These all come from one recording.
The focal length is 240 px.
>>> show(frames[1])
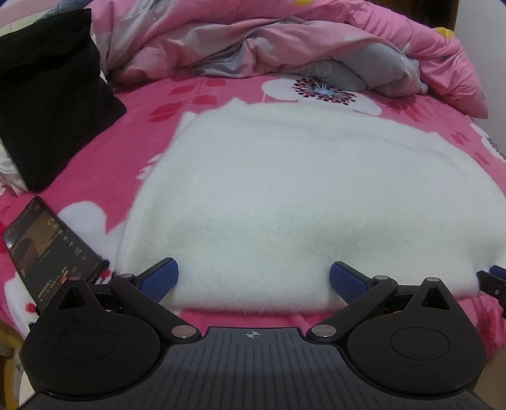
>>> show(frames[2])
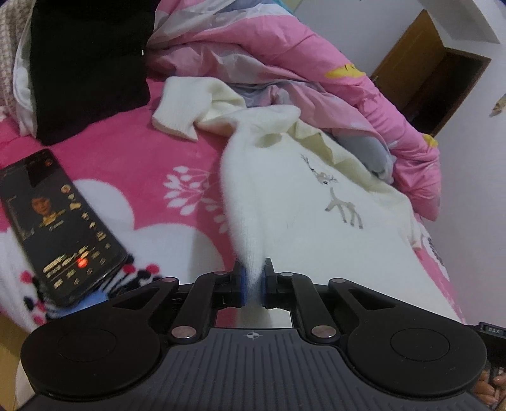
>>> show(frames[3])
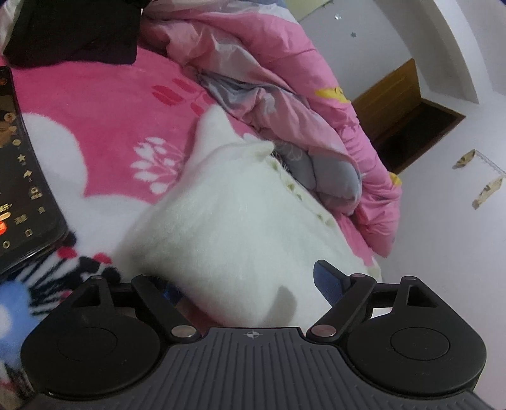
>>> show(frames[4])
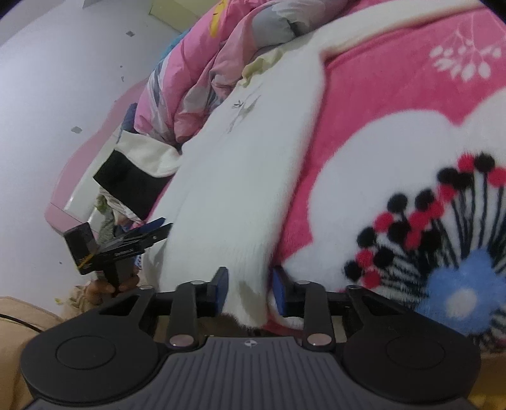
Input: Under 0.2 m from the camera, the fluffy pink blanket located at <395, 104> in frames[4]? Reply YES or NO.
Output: YES
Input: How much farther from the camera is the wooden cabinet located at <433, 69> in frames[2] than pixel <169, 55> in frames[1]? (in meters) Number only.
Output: 1.386
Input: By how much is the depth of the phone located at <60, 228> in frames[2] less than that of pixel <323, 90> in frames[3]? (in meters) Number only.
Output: 0.386
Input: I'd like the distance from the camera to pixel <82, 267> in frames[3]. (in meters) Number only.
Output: 0.091
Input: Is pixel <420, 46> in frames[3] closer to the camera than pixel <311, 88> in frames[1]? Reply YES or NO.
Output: NO
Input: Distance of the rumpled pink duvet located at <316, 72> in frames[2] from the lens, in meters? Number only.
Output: 0.505
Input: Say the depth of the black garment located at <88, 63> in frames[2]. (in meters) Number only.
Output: 0.215
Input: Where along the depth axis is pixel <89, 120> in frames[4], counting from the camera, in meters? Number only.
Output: 1.332
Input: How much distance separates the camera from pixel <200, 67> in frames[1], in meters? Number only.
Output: 0.454
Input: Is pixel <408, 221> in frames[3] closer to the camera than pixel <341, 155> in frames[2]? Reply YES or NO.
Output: NO
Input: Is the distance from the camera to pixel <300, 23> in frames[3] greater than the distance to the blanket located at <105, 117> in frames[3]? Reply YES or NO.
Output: YES
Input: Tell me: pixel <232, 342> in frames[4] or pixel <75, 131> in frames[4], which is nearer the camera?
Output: pixel <232, 342> in frames[4]
